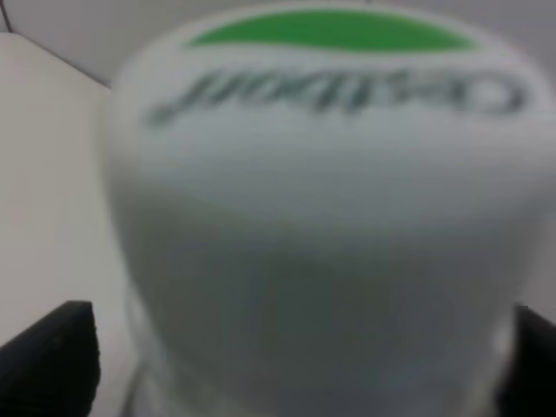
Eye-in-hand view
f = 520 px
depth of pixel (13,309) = 237 millimetres
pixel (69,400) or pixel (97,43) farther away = pixel (97,43)
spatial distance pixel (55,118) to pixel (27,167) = 61 millimetres
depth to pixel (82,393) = 110 millimetres
